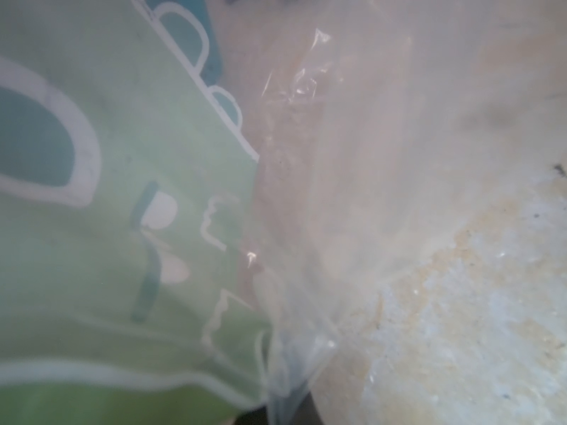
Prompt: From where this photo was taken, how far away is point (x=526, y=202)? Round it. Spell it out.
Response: fourteen centimetres

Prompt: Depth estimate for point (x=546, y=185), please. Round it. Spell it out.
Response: fourteen centimetres

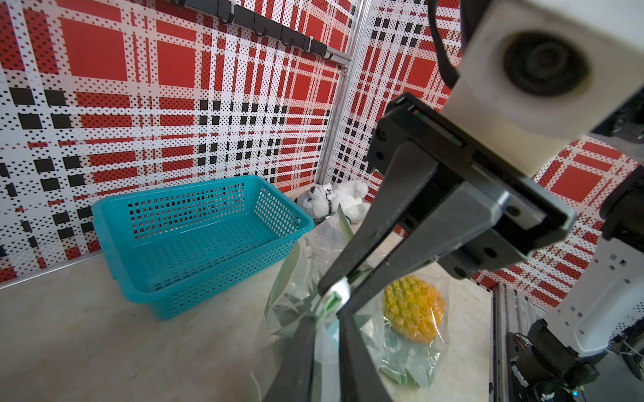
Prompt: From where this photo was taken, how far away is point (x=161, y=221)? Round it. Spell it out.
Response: fifty centimetres

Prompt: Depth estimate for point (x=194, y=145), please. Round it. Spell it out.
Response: fifty-four centimetres

